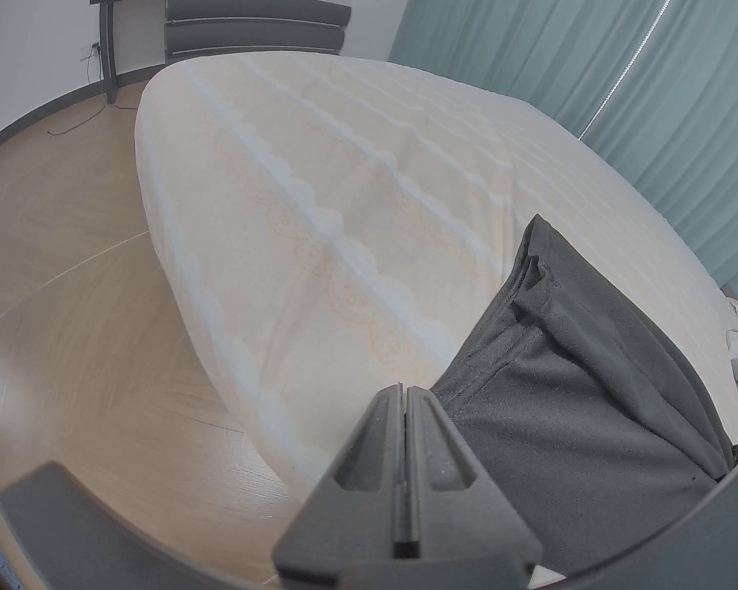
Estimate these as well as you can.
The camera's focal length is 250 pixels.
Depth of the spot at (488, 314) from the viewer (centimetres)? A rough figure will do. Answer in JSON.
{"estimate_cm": 13}
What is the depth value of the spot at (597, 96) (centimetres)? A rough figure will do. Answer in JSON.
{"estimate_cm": 77}
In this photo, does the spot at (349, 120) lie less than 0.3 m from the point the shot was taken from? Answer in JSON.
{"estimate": true}
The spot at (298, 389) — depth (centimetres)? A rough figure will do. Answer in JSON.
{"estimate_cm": 10}
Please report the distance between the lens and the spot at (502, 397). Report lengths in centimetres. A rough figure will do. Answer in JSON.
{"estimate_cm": 10}
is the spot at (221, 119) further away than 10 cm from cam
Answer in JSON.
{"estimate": true}
